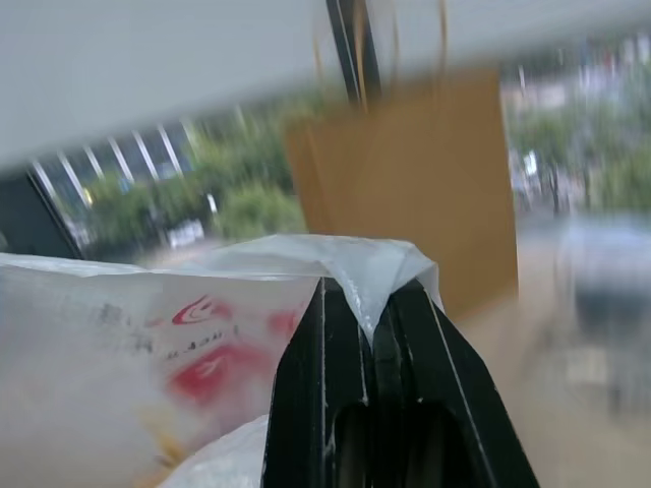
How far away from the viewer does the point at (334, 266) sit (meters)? 0.08 meters.
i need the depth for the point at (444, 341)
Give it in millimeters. 66 millimeters.
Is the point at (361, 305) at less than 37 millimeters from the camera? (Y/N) N
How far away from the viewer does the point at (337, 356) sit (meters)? It's roughly 0.06 meters from the lens.
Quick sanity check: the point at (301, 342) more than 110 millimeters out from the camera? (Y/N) N
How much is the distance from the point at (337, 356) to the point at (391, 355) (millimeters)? Close to 10 millimeters.
